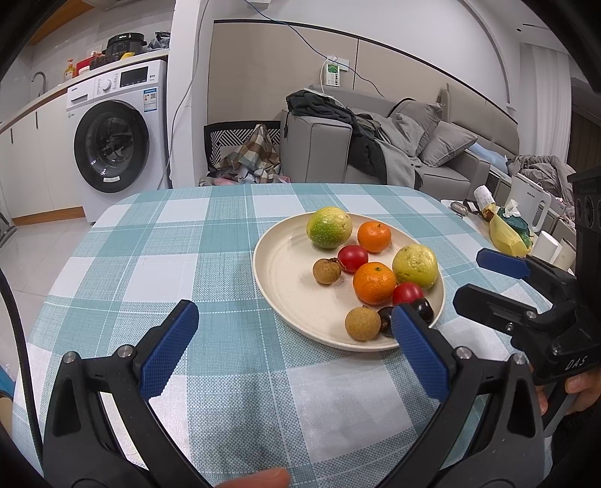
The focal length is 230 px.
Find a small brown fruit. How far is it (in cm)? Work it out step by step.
Location: (326, 270)
Endpoints: (312, 272), (341, 270)
Size in the image = sqrt((341 - 312)**2 + (272 - 270)**2) = 29 px
Real size ~ 2.7 cm
Depth = focal length * real size / size in the image = 230 * 2.7 / 29 = 21.4 cm
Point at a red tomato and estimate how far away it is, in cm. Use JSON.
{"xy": [408, 292], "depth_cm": 17.8}
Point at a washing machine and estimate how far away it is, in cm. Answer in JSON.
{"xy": [115, 110], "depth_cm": 71.3}
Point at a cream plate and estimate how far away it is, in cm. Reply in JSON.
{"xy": [316, 309], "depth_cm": 19.5}
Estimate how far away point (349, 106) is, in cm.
142.3
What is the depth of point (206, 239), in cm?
27.3
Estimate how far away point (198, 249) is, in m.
0.255
